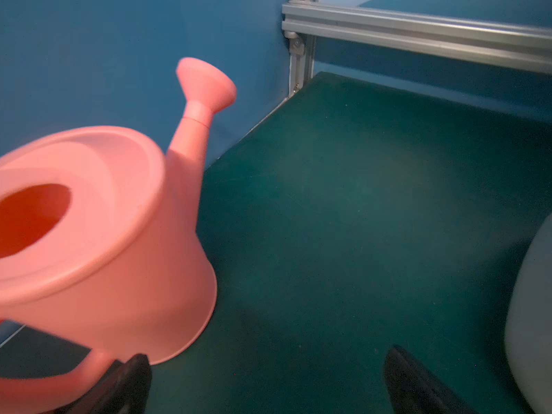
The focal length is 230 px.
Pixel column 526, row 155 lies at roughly 296 mm from the camera.
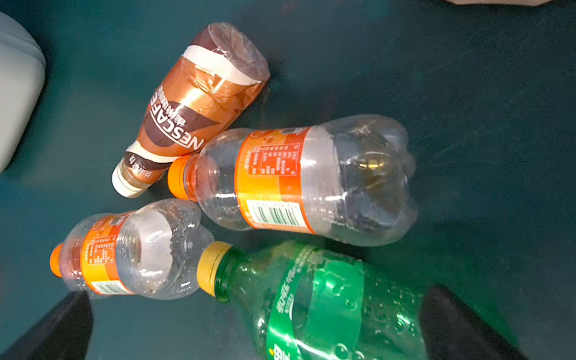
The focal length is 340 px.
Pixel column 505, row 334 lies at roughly 186 mm from the camera.
